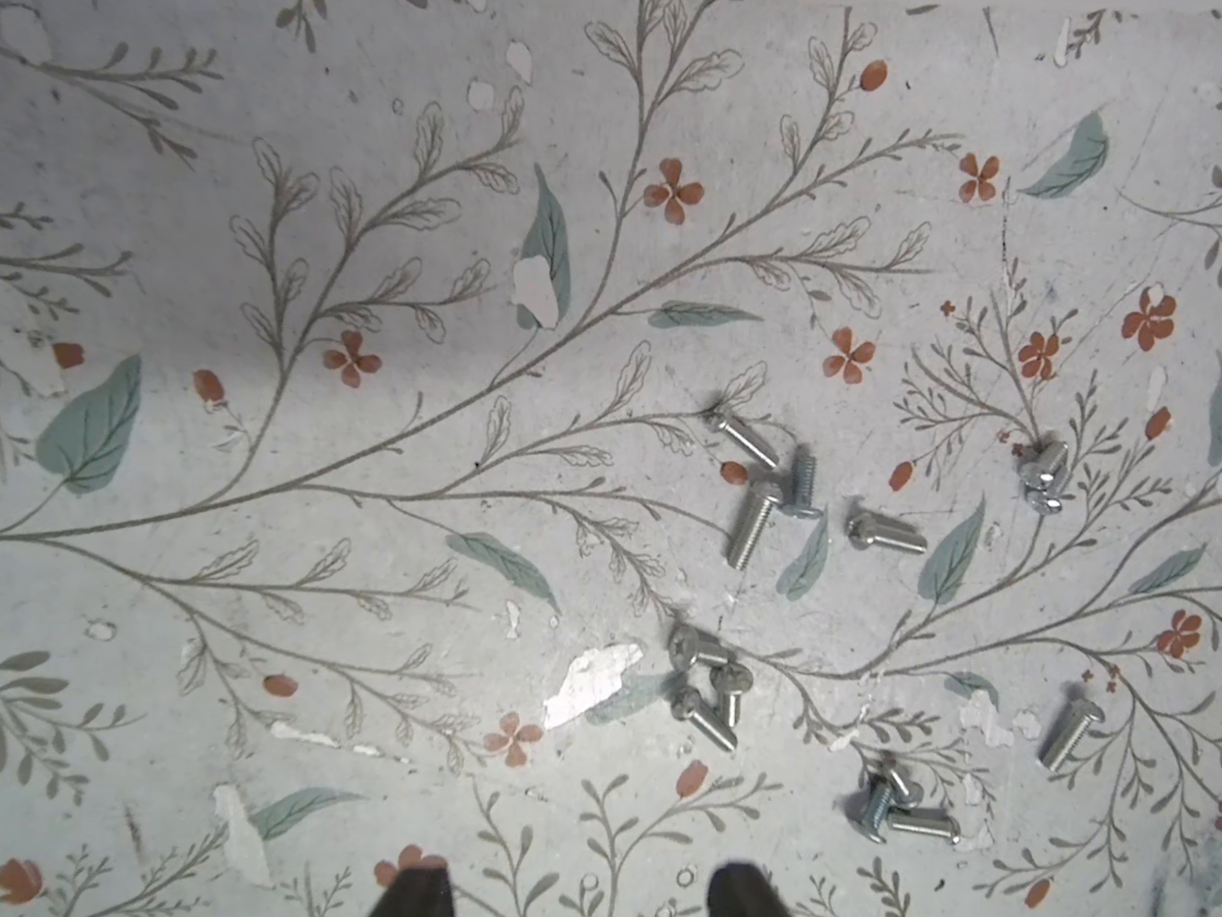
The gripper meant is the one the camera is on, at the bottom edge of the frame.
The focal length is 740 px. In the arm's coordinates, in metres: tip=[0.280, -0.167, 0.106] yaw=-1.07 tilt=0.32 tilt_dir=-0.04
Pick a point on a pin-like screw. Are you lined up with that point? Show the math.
Pin-like screw: pixel (719, 417)
Where the gripper would land: (531, 614)
Offset right in the image: about 0.048 m
Offset up in the image: about 0.048 m
Image right, in the arm's axes = (cos(yaw), sin(yaw)) = (cos(-1.07), sin(-1.07)) = (0.480, -0.877)
Image up, in the arm's axes = (-sin(yaw), cos(yaw)) = (0.877, 0.480)
Move = offset right * image right + offset up * image up = 0.048 * (0.480, -0.877) + 0.048 * (0.877, 0.480) = (0.065, -0.019) m
Goal = tip + move = (0.280, -0.167) + (0.065, -0.019) = (0.345, -0.186) m
Distance to move = sqrt(0.065^2 + (-0.019)^2) = 0.068 m
Lined up (within 0.02 m)? 0.068 >= 0.02, so no
